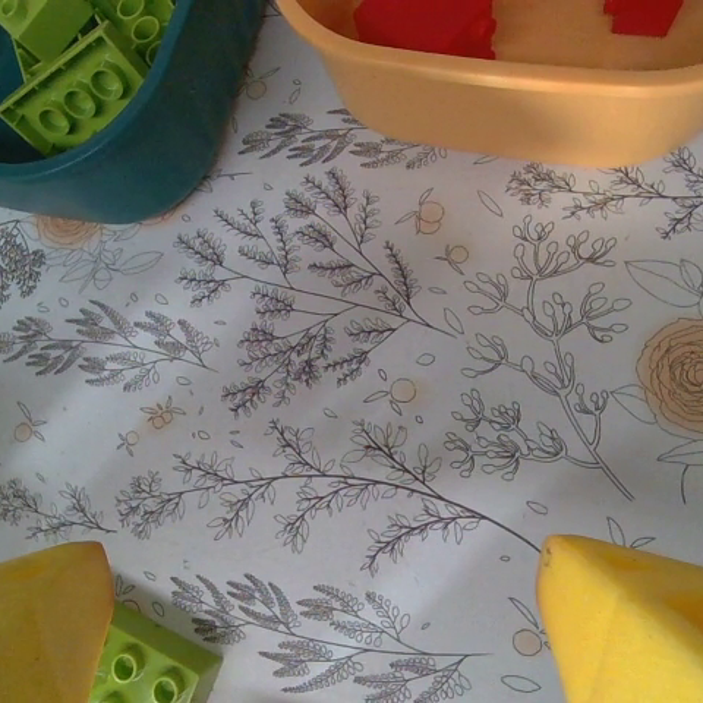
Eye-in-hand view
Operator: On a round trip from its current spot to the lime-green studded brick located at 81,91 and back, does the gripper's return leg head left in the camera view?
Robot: no
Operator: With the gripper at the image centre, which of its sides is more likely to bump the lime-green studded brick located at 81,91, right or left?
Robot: left
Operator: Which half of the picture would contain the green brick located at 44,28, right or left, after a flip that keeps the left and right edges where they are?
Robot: left
